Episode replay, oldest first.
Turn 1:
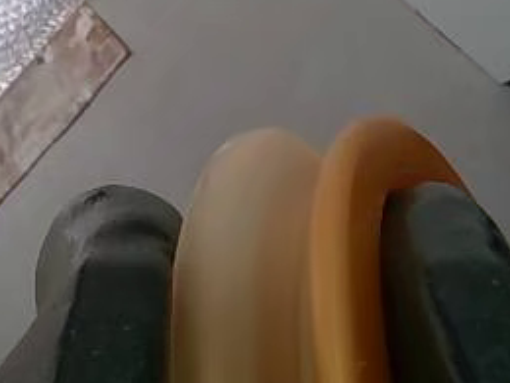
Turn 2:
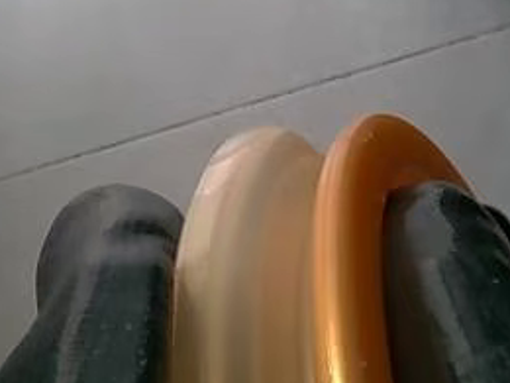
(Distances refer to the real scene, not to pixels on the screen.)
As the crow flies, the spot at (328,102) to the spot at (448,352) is 61 centimeters.
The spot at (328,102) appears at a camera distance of 67 centimeters.
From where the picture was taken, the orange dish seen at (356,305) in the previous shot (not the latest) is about 8 centimeters away.
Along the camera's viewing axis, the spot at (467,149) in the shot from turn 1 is 66 centimeters out.
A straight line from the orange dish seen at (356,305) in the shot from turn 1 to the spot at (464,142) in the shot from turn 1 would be 61 centimeters long.
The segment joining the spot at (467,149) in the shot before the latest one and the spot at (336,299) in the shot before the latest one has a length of 61 centimeters.
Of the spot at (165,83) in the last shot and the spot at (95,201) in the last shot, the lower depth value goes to the spot at (95,201) in the last shot.
